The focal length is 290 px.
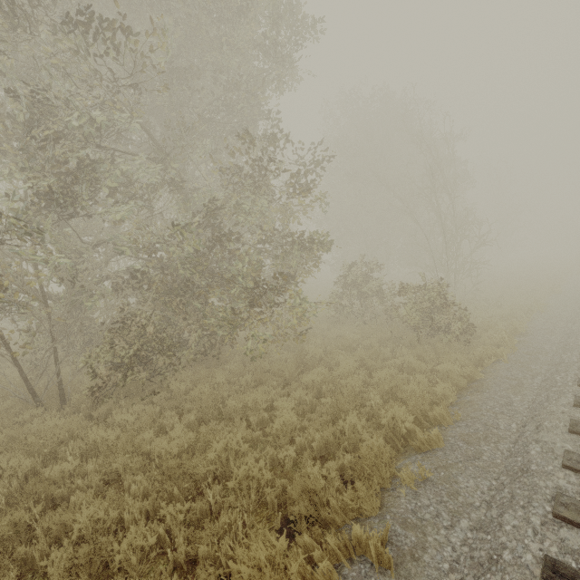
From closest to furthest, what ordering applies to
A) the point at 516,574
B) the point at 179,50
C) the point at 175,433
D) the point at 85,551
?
the point at 516,574 → the point at 85,551 → the point at 175,433 → the point at 179,50

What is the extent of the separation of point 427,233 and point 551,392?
2120 centimetres

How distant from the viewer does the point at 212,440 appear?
5508 mm

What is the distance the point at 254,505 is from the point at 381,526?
6.52ft

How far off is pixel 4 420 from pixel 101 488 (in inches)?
149

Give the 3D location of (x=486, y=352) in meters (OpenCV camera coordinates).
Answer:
(5.51, 1.74, 8.14)

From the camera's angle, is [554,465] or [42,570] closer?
[42,570]

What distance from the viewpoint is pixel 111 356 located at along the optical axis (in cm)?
757

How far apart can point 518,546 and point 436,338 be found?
762cm

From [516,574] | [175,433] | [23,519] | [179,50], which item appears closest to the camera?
[516,574]

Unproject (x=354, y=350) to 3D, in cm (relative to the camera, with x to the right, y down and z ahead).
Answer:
(229, 213, 1027)

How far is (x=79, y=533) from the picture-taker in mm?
3680

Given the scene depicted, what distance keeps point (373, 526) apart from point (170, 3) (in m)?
13.4

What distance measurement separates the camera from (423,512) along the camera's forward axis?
11.5 ft

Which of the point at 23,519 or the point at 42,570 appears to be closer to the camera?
the point at 42,570

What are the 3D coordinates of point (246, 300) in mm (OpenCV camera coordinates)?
(-1301, 309, 8586)

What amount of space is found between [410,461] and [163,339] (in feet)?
23.8

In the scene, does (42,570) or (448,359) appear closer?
(42,570)

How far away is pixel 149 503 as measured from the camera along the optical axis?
4211 millimetres

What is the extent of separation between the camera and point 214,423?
252 inches

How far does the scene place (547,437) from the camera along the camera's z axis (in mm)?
4453

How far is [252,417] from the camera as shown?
6336 mm

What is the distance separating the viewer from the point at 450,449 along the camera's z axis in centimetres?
455
